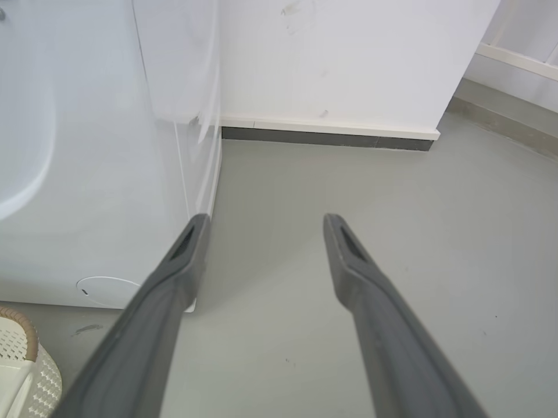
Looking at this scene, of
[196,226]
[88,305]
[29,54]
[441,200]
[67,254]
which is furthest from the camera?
[441,200]

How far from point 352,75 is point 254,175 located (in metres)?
0.38

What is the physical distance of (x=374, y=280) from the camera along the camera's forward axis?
8.3 cm

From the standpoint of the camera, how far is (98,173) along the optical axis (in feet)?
0.84

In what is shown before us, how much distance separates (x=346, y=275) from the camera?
0.291ft

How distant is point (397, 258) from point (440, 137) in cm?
63.8

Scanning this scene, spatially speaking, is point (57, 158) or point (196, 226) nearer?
point (196, 226)

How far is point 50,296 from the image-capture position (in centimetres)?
42.5

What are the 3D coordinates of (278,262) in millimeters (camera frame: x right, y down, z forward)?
(-3, 113, 610)

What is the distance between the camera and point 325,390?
450 mm

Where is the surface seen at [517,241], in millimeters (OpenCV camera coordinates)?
(593, 80, 732)

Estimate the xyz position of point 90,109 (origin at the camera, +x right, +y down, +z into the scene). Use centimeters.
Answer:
(-14.6, -7.8, 21.2)

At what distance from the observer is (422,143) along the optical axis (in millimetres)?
955

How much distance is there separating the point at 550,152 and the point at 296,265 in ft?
3.60

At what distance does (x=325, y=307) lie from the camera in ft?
1.80

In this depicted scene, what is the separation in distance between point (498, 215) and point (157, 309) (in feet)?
3.12

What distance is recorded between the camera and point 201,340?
47.9cm

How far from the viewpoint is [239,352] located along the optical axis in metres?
0.47

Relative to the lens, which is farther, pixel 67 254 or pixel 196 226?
pixel 67 254

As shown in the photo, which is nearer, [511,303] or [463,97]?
[511,303]

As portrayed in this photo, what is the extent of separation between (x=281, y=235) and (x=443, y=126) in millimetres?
873

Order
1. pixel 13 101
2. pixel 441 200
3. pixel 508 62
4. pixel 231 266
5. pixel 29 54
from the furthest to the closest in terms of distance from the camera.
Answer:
pixel 508 62
pixel 441 200
pixel 231 266
pixel 13 101
pixel 29 54

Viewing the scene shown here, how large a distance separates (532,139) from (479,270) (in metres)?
0.77
